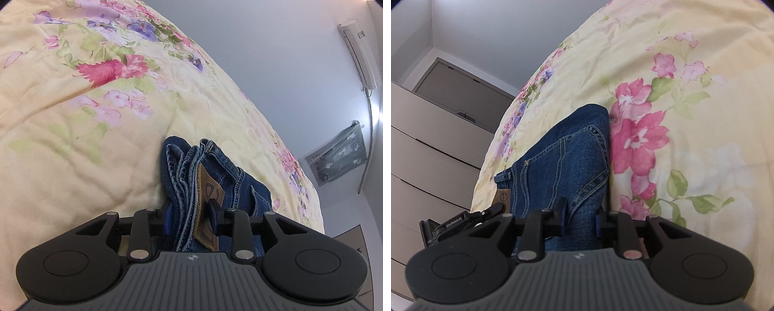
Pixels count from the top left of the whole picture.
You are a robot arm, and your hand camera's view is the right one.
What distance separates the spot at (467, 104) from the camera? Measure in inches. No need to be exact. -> I'd say 86 inches.
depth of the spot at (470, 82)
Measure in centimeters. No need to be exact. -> 224 centimeters from the camera.
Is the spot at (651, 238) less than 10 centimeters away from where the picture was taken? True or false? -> true
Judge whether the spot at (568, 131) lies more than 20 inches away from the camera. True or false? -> false
